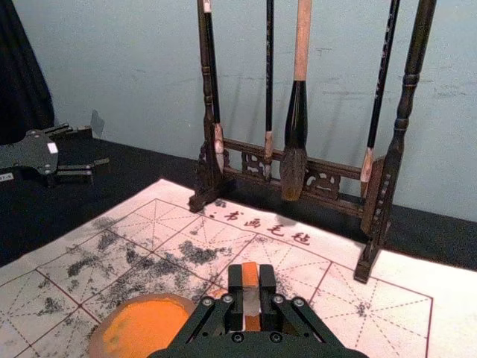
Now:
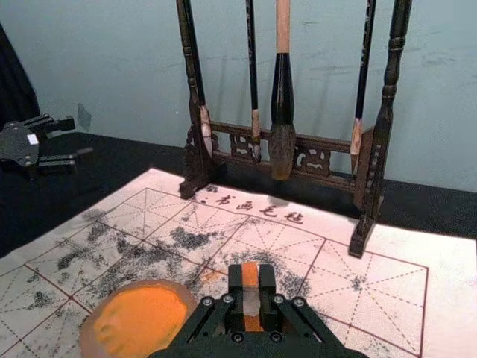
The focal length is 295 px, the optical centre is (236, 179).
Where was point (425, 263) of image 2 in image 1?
[430, 293]
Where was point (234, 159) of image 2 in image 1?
[245, 177]
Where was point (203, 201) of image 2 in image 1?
[212, 216]
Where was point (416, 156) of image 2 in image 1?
[423, 184]
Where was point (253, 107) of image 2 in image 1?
[267, 129]
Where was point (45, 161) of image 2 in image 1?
[63, 170]
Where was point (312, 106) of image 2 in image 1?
[323, 128]
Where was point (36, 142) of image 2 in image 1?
[55, 150]
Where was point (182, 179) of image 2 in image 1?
[192, 192]
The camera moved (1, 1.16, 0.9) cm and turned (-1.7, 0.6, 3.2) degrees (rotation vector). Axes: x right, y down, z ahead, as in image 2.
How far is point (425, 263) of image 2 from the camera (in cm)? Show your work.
Match in image 1: (430, 293)
Lens distortion: small
With the camera's turn undone = (430, 293) rotated by (1.7, -0.6, -3.2) degrees = (429, 272)
Parallax in y = 272 - 263 = 9 px, too small to triangulate
Depth by eye ≈ 29.0 cm
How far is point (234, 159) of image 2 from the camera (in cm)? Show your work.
Match in image 1: (245, 177)
Lens distortion: small
With the camera's turn undone = (245, 177) rotated by (1.7, -0.6, -3.2) degrees = (242, 168)
Parallax in y = 168 - 159 = 9 px, too small to triangulate
Depth by eye ≈ 41.5 cm
